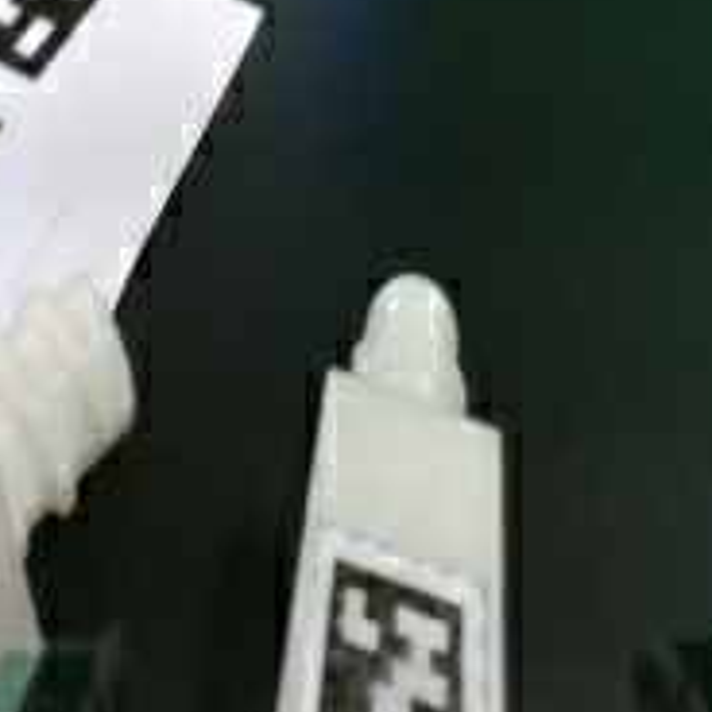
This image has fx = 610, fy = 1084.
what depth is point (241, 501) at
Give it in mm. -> That's 128 millimetres.
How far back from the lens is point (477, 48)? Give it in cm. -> Around 22 centimetres.
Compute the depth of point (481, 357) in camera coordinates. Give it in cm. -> I'd estimate 16 centimetres.
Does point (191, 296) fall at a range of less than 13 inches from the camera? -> Yes.
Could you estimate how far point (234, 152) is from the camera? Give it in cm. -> Depth: 18 centimetres.
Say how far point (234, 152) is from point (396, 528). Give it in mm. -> Straight line: 104 millimetres.
